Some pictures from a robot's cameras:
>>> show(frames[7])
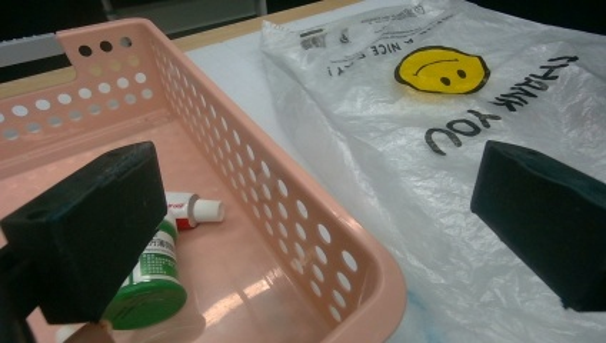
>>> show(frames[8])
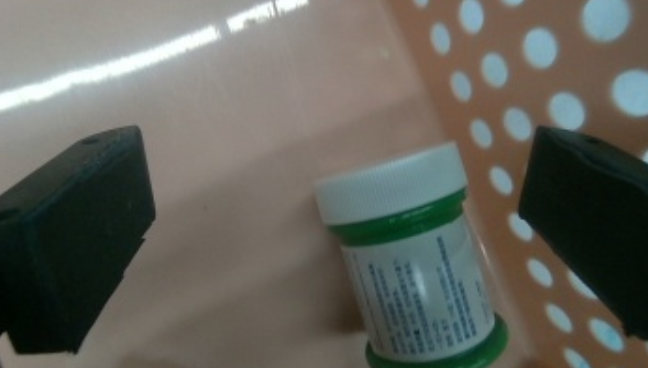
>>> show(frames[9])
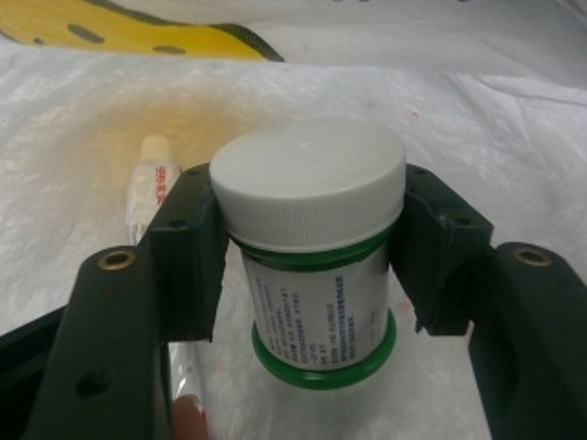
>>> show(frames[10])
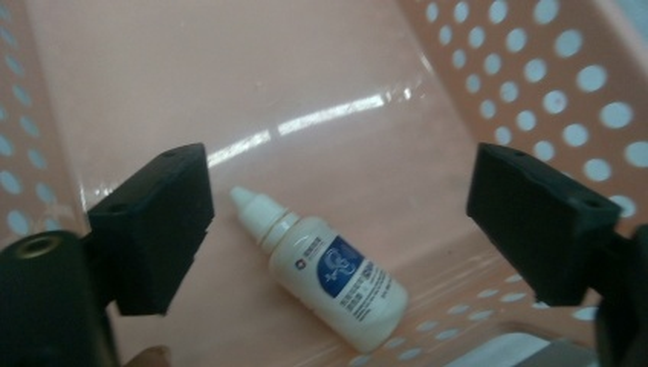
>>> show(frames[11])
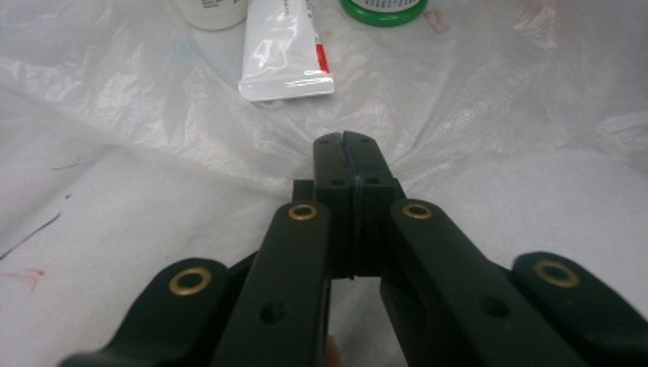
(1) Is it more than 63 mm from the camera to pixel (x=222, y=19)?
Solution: Yep
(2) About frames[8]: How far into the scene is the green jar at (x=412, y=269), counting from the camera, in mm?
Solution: 100
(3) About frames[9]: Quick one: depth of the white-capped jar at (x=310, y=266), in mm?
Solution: 68
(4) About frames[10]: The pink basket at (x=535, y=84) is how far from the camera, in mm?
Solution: 135
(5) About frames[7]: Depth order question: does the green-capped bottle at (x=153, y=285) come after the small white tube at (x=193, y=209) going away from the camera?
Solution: Nope
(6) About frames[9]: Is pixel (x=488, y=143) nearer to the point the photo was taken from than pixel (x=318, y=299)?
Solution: Nope
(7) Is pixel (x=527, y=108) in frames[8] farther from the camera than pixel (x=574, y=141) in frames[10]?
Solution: Nope
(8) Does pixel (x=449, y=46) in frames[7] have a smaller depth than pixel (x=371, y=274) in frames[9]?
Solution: Nope
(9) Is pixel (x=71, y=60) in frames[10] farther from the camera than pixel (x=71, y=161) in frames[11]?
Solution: Yep
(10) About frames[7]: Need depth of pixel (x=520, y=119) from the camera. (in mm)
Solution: 288
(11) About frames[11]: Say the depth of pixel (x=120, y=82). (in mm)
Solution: 126
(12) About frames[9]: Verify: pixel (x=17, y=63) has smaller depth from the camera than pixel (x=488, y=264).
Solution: Nope
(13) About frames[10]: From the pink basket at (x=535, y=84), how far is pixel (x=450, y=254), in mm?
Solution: 84
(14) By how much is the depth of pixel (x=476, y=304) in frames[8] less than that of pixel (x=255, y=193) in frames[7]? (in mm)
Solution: 76
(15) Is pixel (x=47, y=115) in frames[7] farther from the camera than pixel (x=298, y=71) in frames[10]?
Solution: Yep
